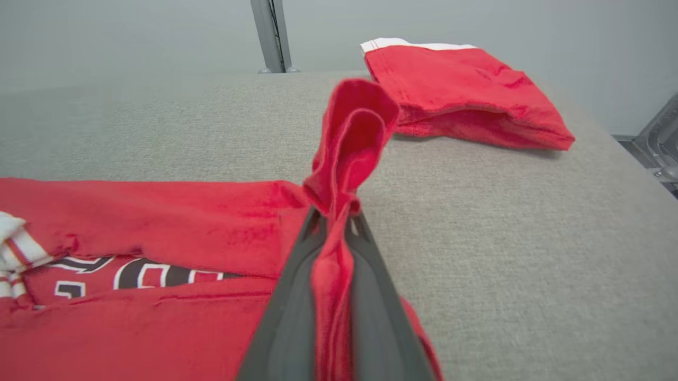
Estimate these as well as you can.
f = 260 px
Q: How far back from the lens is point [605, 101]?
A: Roughly 63.1 cm.
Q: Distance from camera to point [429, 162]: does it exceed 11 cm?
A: Yes.
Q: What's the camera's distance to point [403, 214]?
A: Roughly 18.1 cm.
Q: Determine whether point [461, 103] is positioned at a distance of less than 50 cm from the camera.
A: Yes.
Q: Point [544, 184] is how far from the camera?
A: Roughly 19.6 cm.
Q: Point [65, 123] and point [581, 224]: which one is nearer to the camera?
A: Point [581, 224].
